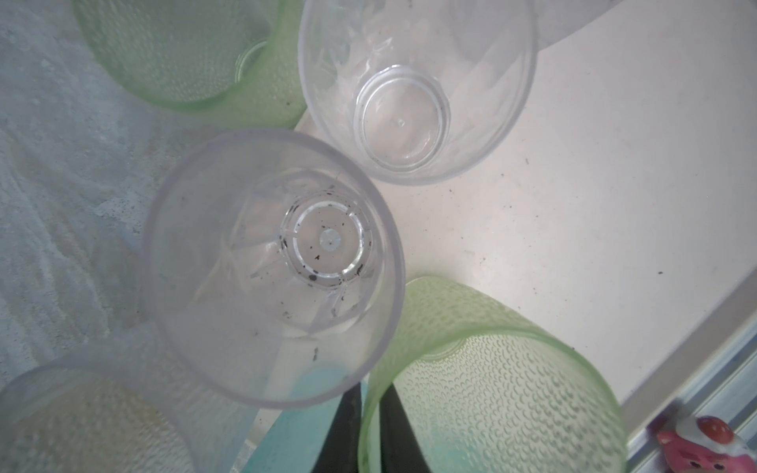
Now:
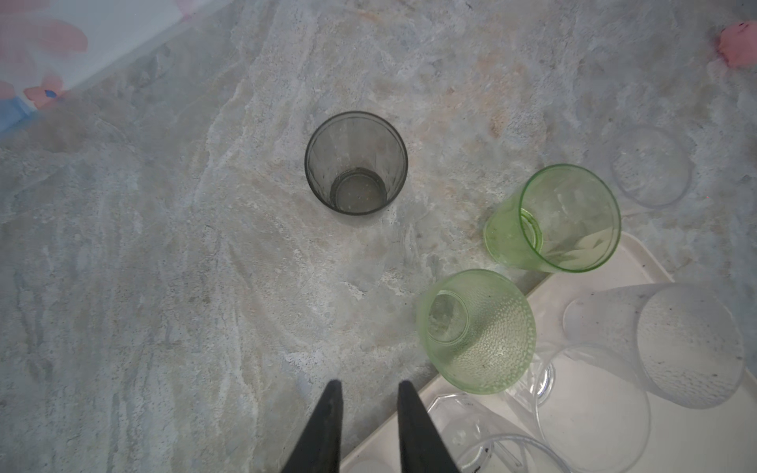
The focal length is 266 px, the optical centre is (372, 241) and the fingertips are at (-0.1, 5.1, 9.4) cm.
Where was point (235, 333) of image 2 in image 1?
[26, 202]
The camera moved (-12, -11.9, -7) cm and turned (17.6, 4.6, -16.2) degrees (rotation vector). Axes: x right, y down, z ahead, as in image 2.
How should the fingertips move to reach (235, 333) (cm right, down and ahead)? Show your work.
Same point in image 1: (26, 202)
Lens distortion: small
With the camera's turn undone = (26, 202) rotated by (-17.6, -4.6, 16.2) degrees = (0, 179)
Shift in x = 0 - 235 = -235 px
Pixels from centre = 0 - 372 = -372 px
Depth = (focal length * move right - pixels from centre * move ahead) / shift = (266 * (-12) - (-372) * (-7)) / (-235) = (-3192 - 2604) / (-235) = -5796 / (-235) = 24.7 cm
Right of the camera ~ -12.8 cm
Down from the camera ~ 7.9 cm
Offset = (right, down, depth) - fingertips = (-12.8, 7.9, 24.7) - (-0.1, 5.1, 9.4) = (-12.7, 2.8, 15.3) cm
Would the fingertips close on that exact spot? no
